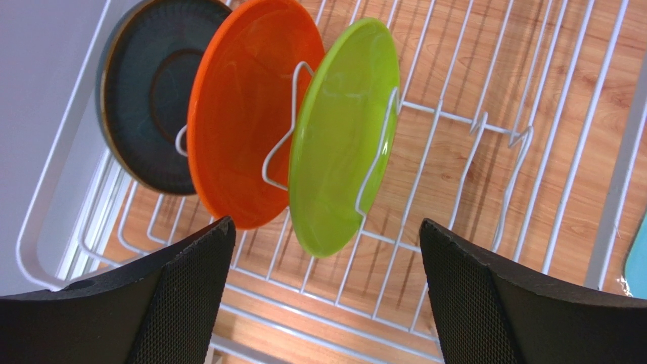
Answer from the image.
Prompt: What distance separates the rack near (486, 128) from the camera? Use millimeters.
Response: Seen from the camera, the rack near (486, 128) lies at a depth of 285 mm.

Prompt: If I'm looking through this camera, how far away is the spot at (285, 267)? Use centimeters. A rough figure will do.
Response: The estimated depth of the spot at (285, 267) from the camera is 29 cm.

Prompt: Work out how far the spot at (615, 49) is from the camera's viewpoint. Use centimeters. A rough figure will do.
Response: Measured from the camera, the spot at (615, 49) is 28 cm away.

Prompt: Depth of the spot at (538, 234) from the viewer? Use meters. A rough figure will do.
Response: From the lens, the spot at (538, 234) is about 0.27 m away.

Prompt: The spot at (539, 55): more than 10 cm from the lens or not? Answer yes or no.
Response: yes

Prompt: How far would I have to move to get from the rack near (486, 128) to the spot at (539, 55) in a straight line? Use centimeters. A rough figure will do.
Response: The rack near (486, 128) and the spot at (539, 55) sit about 8 cm from each other.

